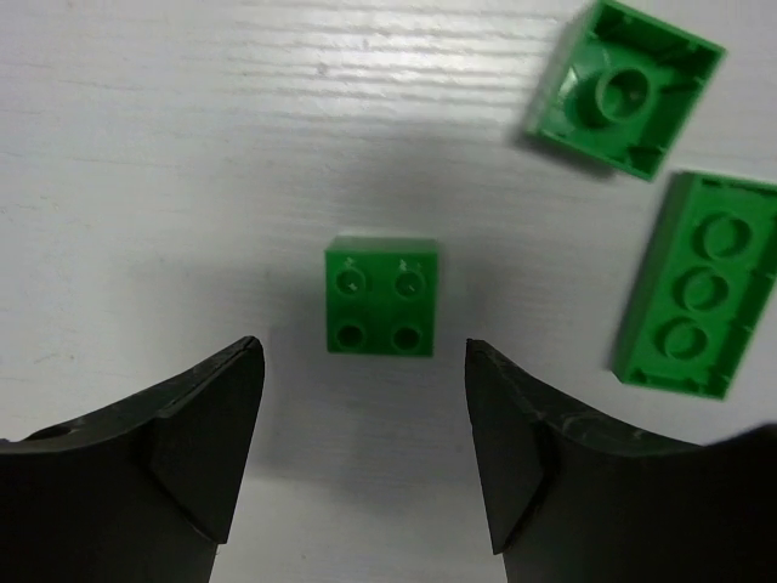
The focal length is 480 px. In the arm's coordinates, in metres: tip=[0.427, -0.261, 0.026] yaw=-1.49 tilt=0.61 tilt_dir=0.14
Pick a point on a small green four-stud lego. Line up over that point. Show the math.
Small green four-stud lego: at (380, 296)
Going straight down, the gripper lands at: (362, 349)
Error right in the picture ≈ 0.007 m
Error up in the picture ≈ 0.020 m
Picture right, in the arm's axes = (cos(yaw), sin(yaw)) = (cos(-1.49), sin(-1.49)) = (0.081, -0.997)
Picture up, in the arm's axes = (-sin(yaw), cos(yaw)) = (0.997, 0.081)
Move = error right · picture right + error up · picture up = 0.007 · (0.081, -0.997) + 0.020 · (0.997, 0.081) = (0.021, -0.005) m
Target = tip + move = (0.427, -0.261) + (0.021, -0.005) = (0.448, -0.266) m
Length of the move = √(0.021² + (-0.005)²) = 0.022 m
Lined up already (within 0.02 m)? 0.022 ≥ 0.02, so no
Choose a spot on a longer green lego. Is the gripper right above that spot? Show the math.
Longer green lego: at (698, 286)
Going straight down, the gripper lands at: (362, 349)
Error right in the picture ≈ 0.099 m
Error up in the picture ≈ 0.022 m
Picture right, in the arm's axes = (cos(yaw), sin(yaw)) = (cos(-1.49), sin(-1.49)) = (0.081, -0.997)
Picture up, in the arm's axes = (-sin(yaw), cos(yaw)) = (0.997, 0.081)
Move = error right · picture right + error up · picture up = 0.099 · (0.081, -0.997) + 0.022 · (0.997, 0.081) = (0.030, -0.097) m
Target = tip + move = (0.427, -0.261) + (0.030, -0.097) = (0.457, -0.358) m
Length of the move = √(0.030² + (-0.097)²) = 0.102 m
Lined up (within 0.02 m)? 0.102 ≥ 0.02, so no
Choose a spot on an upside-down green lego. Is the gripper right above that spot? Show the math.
Upside-down green lego: at (625, 88)
Going straight down, the gripper lands at: (362, 349)
Error right in the picture ≈ 0.066 m
Error up in the picture ≈ 0.074 m
Picture right, in the arm's axes = (cos(yaw), sin(yaw)) = (cos(-1.49), sin(-1.49)) = (0.081, -0.997)
Picture up, in the arm's axes = (-sin(yaw), cos(yaw)) = (0.997, 0.081)
Move = error right · picture right + error up · picture up = 0.066 · (0.081, -0.997) + 0.074 · (0.997, 0.081) = (0.079, -0.060) m
Target = tip + move = (0.427, -0.261) + (0.079, -0.060) = (0.506, -0.321) m
Length of the move = √(0.079² + (-0.060)²) = 0.099 m
Lined up (within 0.02 m)? 0.099 ≥ 0.02, so no
